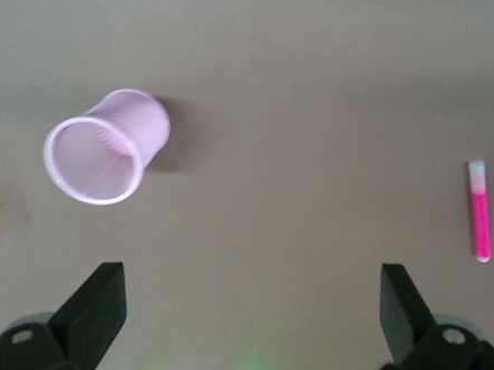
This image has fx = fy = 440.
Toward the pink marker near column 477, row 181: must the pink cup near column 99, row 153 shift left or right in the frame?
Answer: Right.
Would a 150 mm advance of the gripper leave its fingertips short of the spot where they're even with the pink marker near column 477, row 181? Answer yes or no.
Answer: Yes.
